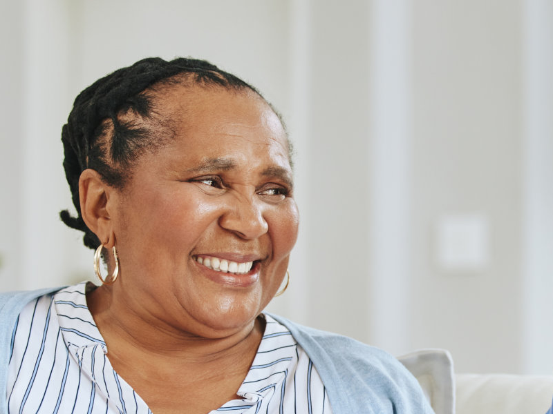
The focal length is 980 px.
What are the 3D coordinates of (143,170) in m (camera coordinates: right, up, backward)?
(-0.16, 0.05, -1.25)

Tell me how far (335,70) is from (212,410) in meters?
1.67

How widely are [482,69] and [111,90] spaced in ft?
5.05

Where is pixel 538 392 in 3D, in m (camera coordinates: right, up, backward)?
(0.40, -0.28, -1.46)

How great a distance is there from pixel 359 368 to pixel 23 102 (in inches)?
86.1

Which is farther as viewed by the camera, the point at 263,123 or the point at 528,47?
the point at 528,47

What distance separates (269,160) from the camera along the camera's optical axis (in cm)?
126

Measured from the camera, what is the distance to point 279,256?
1.27 meters

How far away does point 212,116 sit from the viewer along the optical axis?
125 cm

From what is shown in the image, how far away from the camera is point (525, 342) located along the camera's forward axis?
260cm

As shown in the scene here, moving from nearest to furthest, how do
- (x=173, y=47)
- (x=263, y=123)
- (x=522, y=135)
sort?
1. (x=263, y=123)
2. (x=522, y=135)
3. (x=173, y=47)

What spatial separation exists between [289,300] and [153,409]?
6.28ft

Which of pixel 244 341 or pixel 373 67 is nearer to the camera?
pixel 244 341

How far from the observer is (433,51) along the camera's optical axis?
269 cm

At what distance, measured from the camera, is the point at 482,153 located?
2635mm

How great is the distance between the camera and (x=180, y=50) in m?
3.36

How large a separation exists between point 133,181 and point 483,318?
1592mm

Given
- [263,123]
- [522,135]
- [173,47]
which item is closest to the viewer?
[263,123]

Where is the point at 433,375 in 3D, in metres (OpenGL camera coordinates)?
(0.23, -0.25, -1.44)

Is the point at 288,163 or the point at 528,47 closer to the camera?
the point at 288,163

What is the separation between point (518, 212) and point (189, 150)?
1.57 m

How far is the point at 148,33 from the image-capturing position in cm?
340

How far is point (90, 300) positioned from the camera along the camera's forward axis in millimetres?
1418
